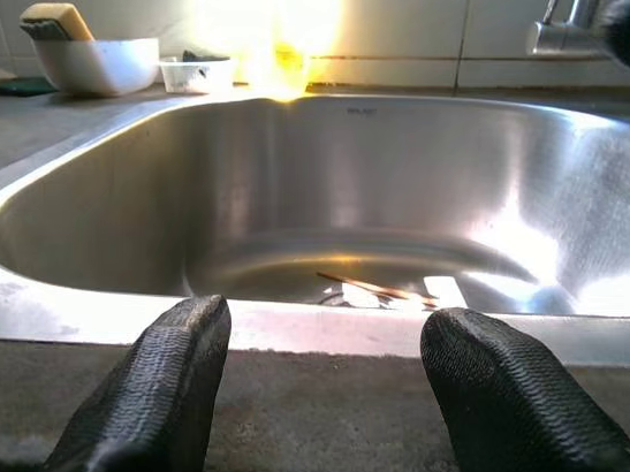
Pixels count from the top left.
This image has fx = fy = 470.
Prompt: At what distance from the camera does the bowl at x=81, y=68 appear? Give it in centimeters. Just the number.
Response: 47.4

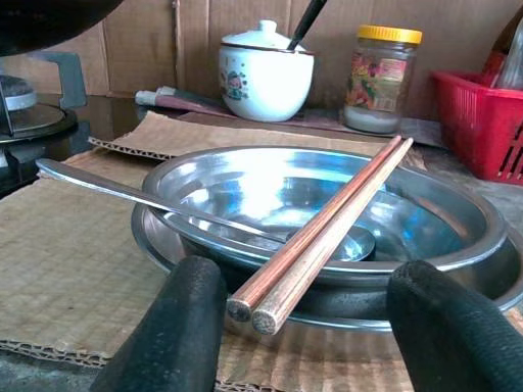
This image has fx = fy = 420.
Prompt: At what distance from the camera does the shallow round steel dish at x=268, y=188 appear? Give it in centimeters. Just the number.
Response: 21.8

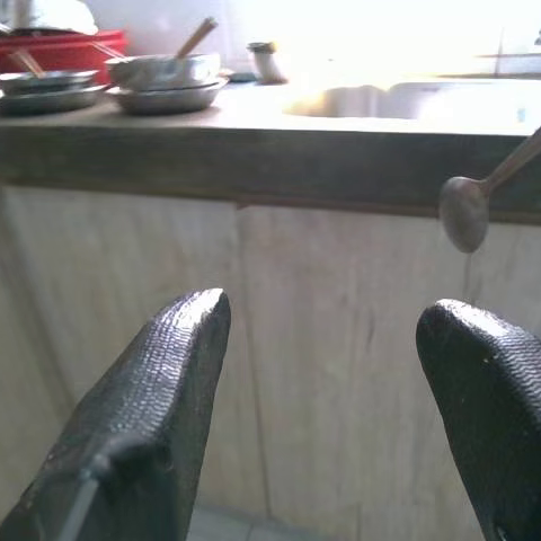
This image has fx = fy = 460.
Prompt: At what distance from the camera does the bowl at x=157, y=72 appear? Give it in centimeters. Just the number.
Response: 56.9

